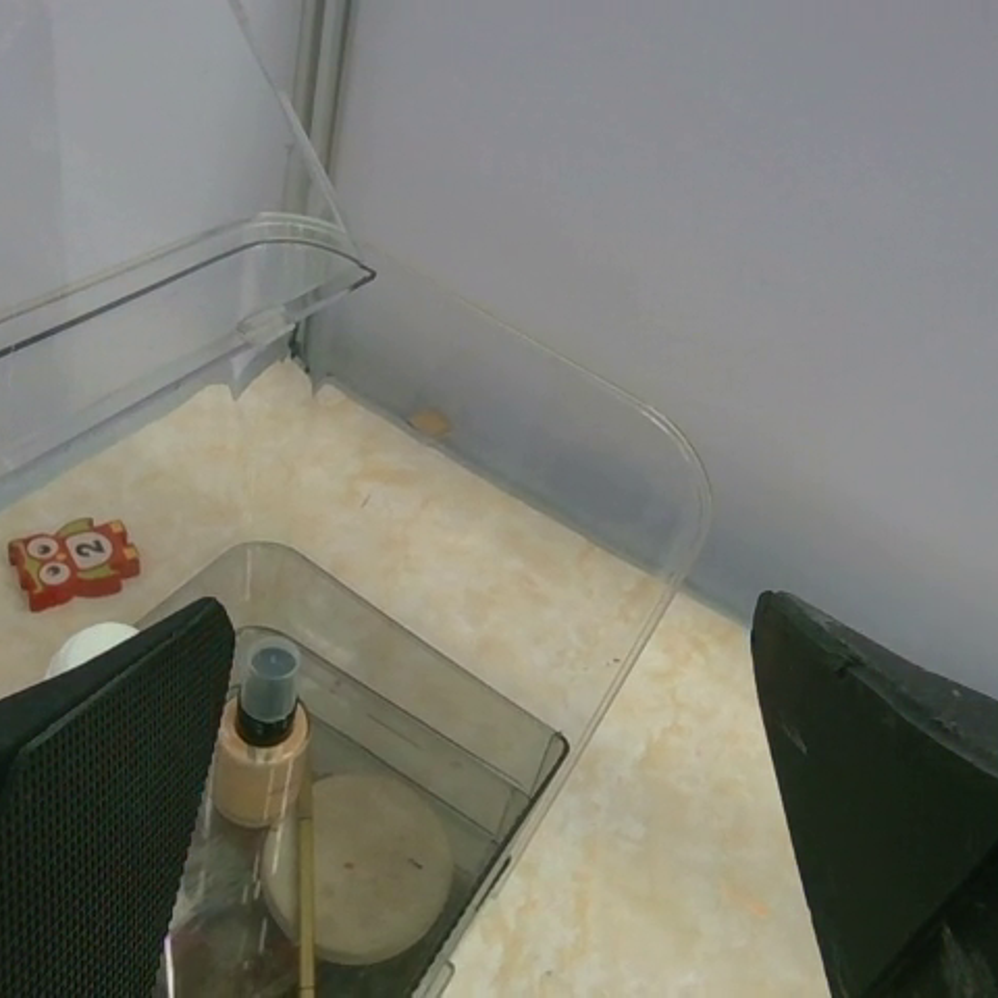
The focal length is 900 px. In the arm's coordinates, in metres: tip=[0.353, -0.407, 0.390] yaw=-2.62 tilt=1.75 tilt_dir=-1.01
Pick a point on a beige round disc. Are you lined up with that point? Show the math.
Beige round disc: at (375, 826)
Going straight down, the gripper lands: below the image
Gap right in the image ≈ 0.006 m
Gap up in the image ≈ 0.129 m
Image right, in the arm's axes = (cos(yaw), sin(yaw)) = (cos(-2.62), sin(-2.62)) = (-0.867, -0.498)
Image up, in the arm's axes = (-sin(yaw), cos(yaw)) = (0.498, -0.867)
Move = gap right · image right + gap up · image up = 0.006 · (-0.867, -0.498) + 0.129 · (0.498, -0.867) = (0.059, -0.115) m
New position = tip + move = (0.353, -0.407) + (0.059, -0.115) = (0.412, -0.522) m
Length of the move = √(0.059² + (-0.115)²) = 0.129 m
Lined up (within 0.02 m)? 0.129 ≥ 0.02, so no
